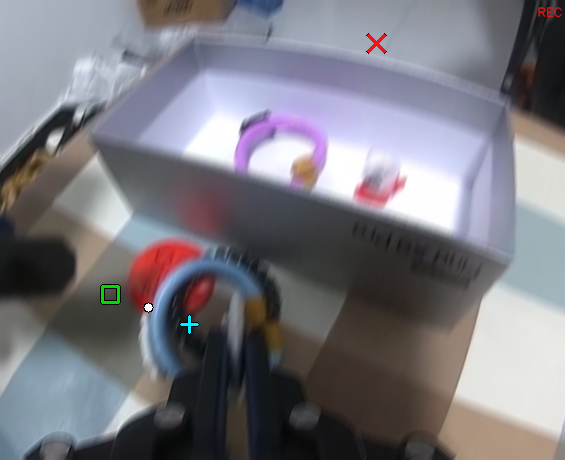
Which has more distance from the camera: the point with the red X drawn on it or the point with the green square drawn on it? point with the red X drawn on it
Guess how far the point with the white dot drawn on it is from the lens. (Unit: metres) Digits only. 0.163
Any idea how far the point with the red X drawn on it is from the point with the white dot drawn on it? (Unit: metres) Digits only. 1.207
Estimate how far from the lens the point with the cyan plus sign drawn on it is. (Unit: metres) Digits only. 0.159
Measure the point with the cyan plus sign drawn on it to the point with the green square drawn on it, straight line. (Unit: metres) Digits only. 0.051
